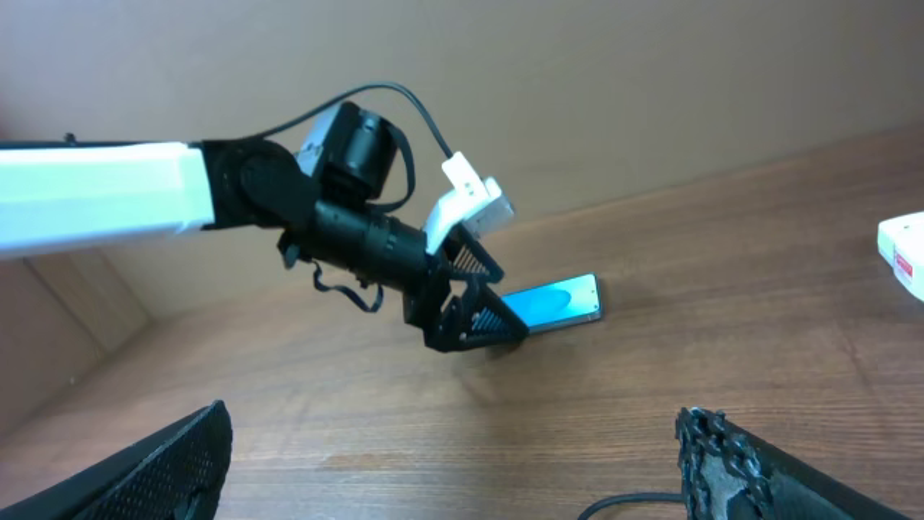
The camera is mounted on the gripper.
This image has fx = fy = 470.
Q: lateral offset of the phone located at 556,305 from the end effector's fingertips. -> About 8.9 cm to the right, I think.
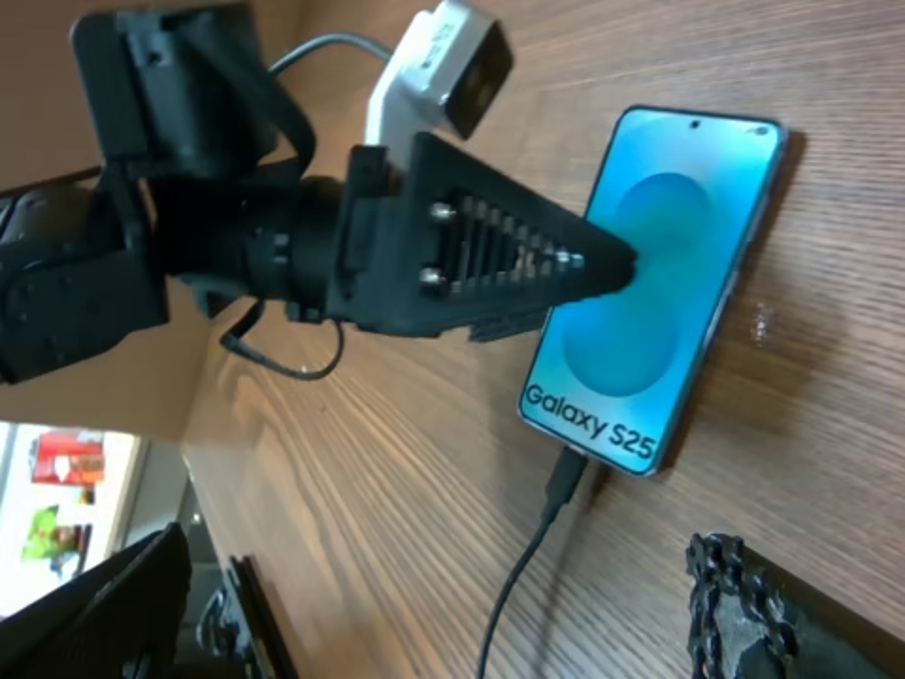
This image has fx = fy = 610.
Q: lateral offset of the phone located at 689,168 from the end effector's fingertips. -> About 10.0 cm to the right, I think.
